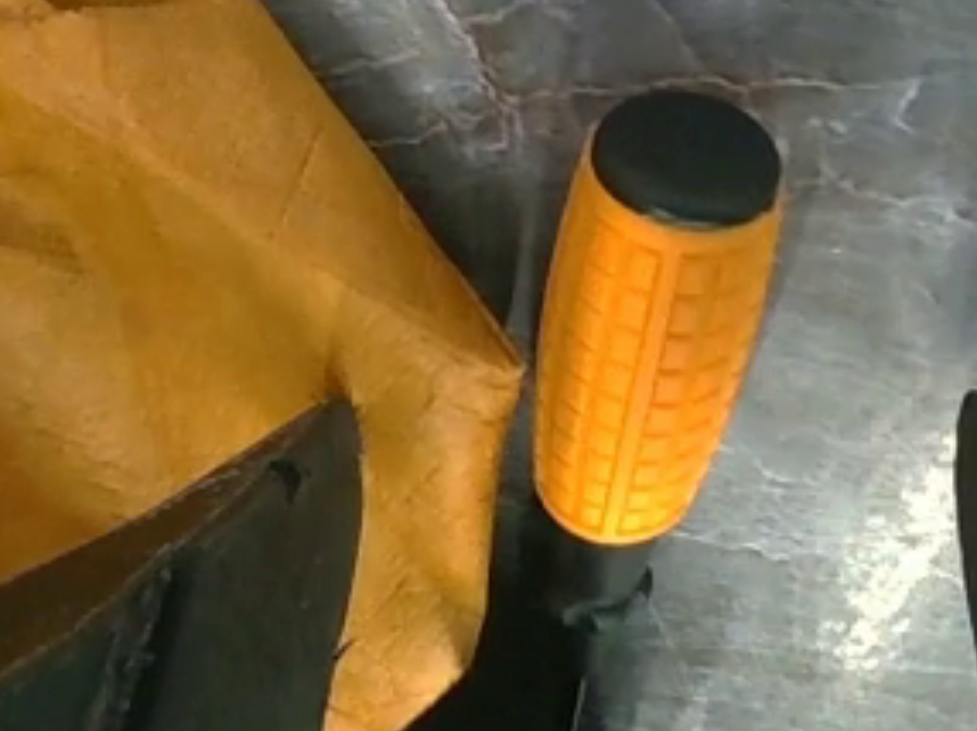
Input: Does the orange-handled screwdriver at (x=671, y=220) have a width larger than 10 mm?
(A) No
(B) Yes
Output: B
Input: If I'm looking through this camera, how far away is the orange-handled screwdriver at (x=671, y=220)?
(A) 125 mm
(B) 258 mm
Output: A
